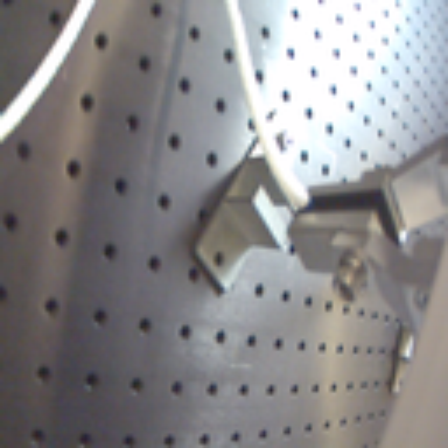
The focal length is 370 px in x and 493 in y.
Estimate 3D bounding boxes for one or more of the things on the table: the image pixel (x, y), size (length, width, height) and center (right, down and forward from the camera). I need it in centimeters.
- metal bracket: [253, 211]; [6.4, 4.7, 2.9]; [2.1, 0.3, 21.1] cm

